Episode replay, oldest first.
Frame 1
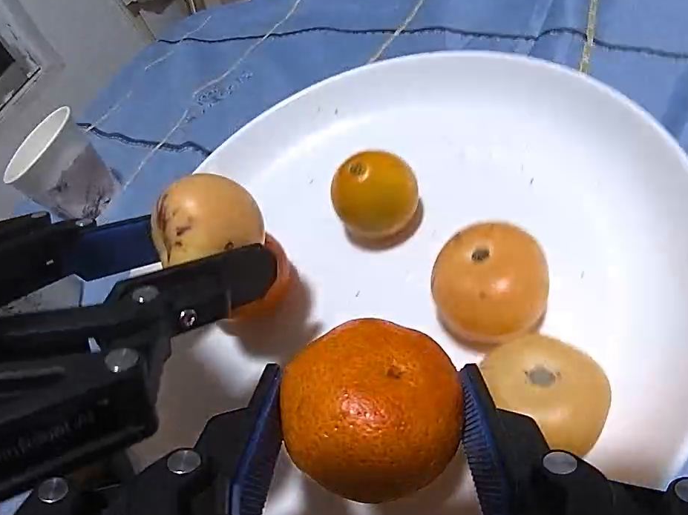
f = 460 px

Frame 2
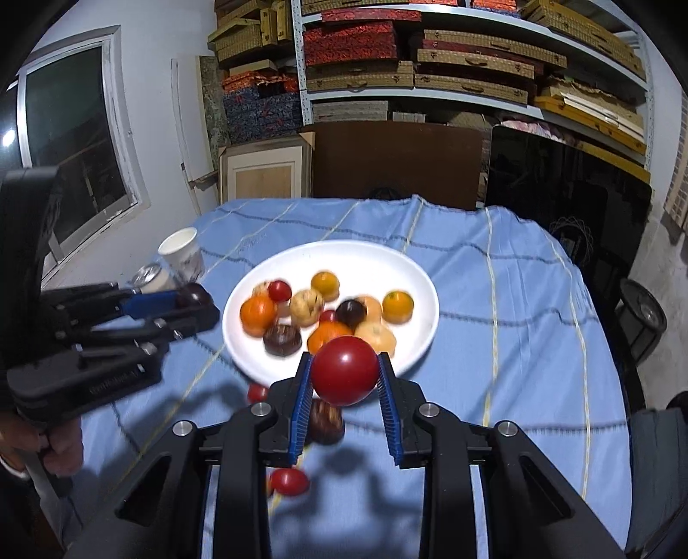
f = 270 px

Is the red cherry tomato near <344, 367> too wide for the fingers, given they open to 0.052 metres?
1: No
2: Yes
1: No
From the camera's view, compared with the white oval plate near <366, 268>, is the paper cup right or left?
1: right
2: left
2: left
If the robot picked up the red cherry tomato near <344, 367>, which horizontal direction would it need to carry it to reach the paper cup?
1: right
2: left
2: left
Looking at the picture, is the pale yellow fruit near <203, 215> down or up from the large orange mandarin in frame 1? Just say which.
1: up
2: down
1: up
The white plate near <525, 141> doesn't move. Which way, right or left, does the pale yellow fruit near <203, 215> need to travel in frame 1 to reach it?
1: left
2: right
2: right
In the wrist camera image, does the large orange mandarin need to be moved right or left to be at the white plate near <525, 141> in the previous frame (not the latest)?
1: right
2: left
1: right
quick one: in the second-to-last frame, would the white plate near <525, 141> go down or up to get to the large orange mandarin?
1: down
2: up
1: down
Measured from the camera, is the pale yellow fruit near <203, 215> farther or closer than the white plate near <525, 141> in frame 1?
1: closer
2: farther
1: closer
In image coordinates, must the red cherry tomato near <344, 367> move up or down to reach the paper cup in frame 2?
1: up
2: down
1: up
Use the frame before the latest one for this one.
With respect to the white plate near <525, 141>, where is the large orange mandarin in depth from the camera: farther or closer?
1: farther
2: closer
2: closer
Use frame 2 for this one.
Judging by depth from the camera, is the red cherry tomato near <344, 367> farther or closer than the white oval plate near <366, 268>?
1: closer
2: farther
1: closer
